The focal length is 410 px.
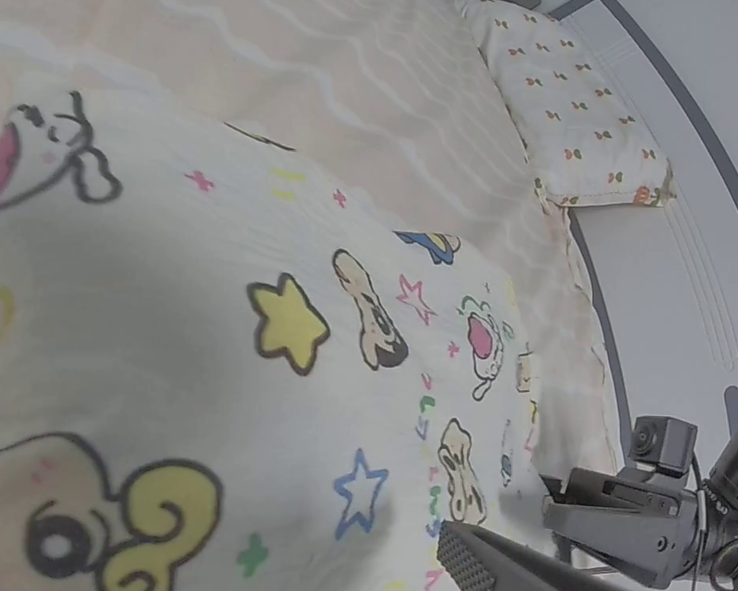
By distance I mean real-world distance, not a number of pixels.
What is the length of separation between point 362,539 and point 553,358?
0.436 metres

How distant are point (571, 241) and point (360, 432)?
3.214 feet

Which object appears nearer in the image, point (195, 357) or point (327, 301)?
point (195, 357)

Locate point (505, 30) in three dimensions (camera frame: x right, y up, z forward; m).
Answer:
(0.382, 0.669, 0.981)

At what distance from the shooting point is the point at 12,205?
5.6 cm

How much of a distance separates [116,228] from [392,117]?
28.4 cm

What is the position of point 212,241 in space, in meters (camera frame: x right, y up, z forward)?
(-0.032, 0.012, 0.081)

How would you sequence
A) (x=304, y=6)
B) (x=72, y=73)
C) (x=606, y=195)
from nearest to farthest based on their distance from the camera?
1. (x=72, y=73)
2. (x=304, y=6)
3. (x=606, y=195)

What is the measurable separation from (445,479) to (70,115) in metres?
0.162

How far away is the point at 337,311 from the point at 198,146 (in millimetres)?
55

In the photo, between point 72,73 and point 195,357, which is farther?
point 72,73

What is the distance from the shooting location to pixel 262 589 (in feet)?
0.217

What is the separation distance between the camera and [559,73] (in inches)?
38.53

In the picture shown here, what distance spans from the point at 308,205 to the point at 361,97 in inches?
7.57

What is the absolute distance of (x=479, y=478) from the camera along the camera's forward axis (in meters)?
0.182

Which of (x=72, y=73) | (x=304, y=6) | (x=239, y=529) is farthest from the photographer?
(x=304, y=6)

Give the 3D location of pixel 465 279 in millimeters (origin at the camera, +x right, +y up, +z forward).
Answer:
(52, 9, 226)

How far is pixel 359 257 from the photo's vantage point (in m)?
0.147

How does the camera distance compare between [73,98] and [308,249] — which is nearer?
[73,98]

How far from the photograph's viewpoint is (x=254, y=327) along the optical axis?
0.266 ft

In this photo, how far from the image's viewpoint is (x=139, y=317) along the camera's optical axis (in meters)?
0.063

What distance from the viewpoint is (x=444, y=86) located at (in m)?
0.511

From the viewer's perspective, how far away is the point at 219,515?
6.2cm
